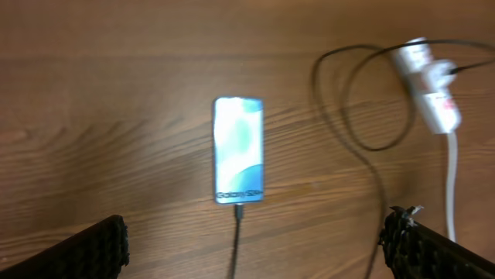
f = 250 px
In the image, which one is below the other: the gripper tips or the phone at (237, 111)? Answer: the gripper tips
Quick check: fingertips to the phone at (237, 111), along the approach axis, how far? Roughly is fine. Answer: about 289 millimetres
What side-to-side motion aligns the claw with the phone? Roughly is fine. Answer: 15 millimetres left
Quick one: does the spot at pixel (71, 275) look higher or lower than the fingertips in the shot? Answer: lower
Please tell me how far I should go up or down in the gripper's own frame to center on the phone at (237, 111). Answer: 56 millimetres down
